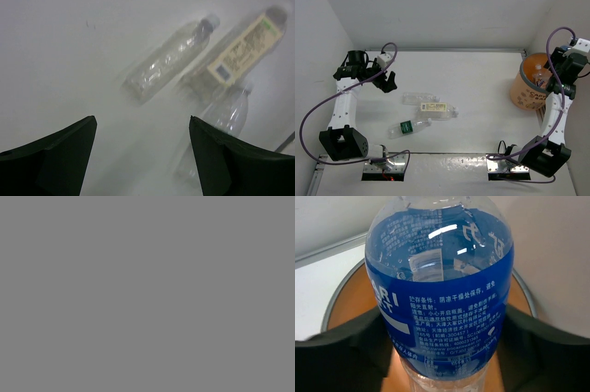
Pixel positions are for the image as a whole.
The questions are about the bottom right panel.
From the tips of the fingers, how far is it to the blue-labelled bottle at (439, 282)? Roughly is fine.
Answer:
3 inches.
